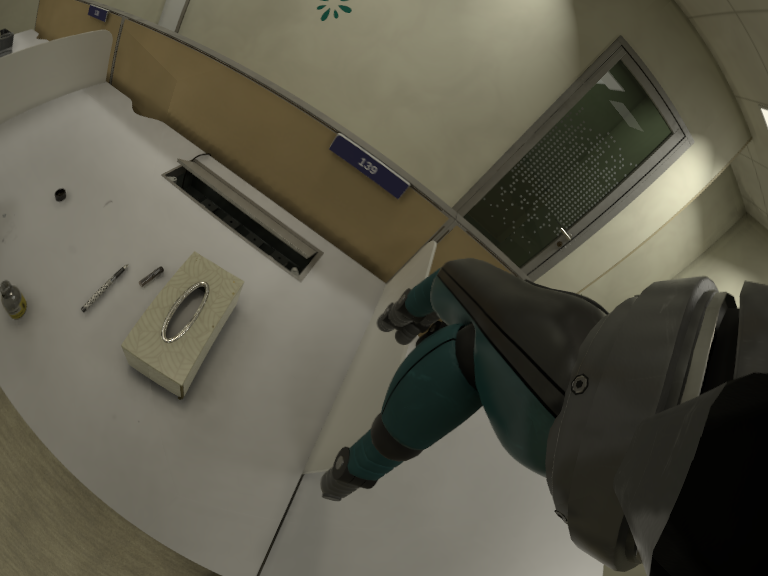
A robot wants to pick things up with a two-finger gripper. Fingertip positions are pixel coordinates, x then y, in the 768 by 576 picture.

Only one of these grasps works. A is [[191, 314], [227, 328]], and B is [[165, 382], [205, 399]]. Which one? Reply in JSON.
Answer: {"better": "A", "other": "finger_hits_object"}

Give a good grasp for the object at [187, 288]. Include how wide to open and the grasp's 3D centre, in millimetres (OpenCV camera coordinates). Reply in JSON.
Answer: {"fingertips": [[186, 321], [218, 340]], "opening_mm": 59, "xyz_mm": [-271, 64, 399]}

